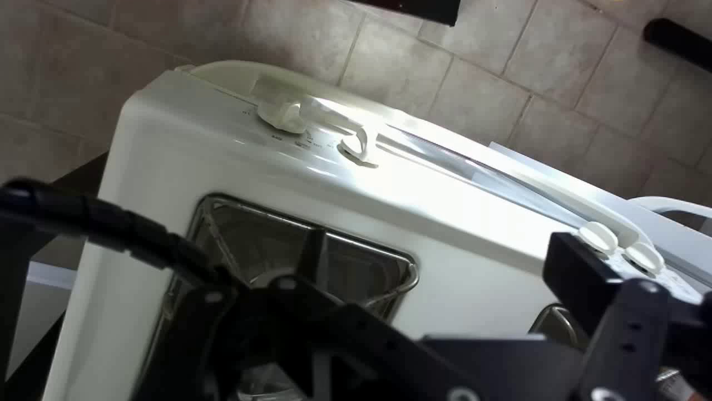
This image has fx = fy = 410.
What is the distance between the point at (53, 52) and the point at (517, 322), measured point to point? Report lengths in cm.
138.4
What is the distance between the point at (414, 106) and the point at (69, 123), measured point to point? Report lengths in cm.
109.2
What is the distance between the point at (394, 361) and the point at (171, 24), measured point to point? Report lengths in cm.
136.1
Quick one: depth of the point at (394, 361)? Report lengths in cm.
7.8
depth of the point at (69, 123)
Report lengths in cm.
123.7
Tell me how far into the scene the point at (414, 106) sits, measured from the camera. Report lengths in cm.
143.0
